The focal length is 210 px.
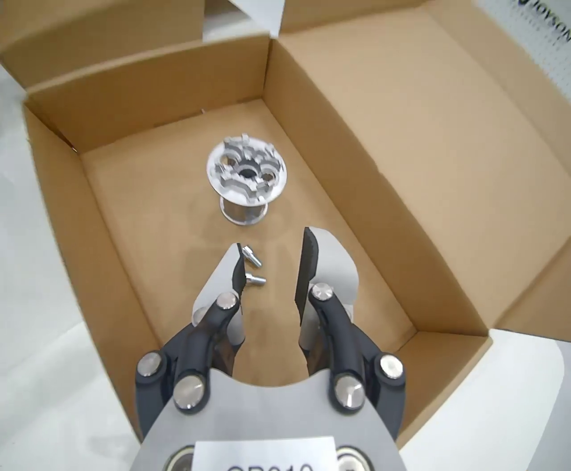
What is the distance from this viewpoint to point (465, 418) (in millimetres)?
176

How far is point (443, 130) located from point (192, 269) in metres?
0.244

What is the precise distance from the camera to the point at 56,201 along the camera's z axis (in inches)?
4.87

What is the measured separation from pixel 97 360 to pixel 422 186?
0.900ft

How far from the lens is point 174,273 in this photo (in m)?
0.176

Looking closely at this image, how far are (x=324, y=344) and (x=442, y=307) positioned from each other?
0.141 meters

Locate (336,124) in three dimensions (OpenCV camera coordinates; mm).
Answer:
(47, -90, 175)

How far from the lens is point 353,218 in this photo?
0.202 metres

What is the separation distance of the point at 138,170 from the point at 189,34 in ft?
0.626

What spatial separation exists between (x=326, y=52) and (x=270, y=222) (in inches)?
6.46

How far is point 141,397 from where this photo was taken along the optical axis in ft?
0.198

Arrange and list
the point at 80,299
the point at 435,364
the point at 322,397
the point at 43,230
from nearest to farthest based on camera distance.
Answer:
1. the point at 322,397
2. the point at 80,299
3. the point at 435,364
4. the point at 43,230

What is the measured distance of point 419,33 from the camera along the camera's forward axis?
0.653ft

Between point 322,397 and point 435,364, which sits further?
point 435,364

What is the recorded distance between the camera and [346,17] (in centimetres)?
19.5

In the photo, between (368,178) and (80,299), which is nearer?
(80,299)

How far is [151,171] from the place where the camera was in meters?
0.198

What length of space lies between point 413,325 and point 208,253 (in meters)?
0.196

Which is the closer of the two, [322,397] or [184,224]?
[322,397]

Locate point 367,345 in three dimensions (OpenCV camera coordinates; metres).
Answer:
(0.030, 0.039, 0.072)

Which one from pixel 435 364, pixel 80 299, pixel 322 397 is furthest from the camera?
pixel 435 364

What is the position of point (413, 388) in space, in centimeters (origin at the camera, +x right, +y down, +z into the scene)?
(8.8, 10.2, 13.4)

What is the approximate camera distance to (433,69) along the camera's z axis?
0.188 metres
